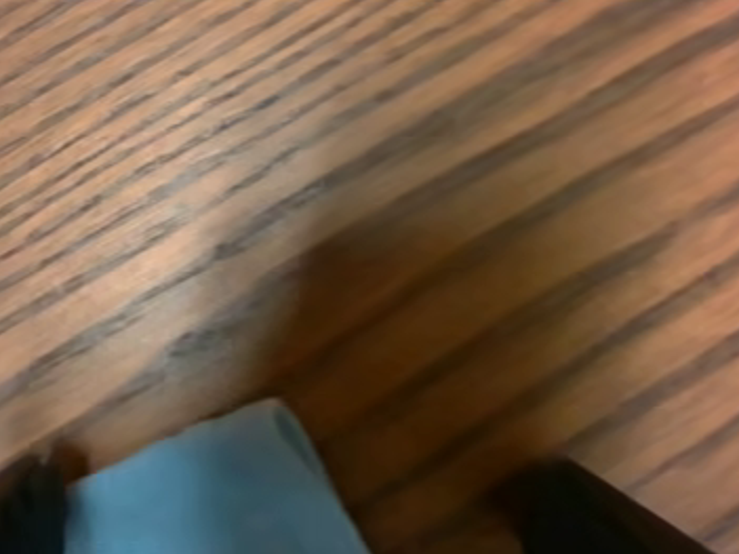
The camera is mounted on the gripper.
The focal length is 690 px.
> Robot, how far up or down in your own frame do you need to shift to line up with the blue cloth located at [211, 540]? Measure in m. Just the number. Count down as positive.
0.008
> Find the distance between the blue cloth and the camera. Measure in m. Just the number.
0.098
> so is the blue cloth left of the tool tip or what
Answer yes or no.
Yes.
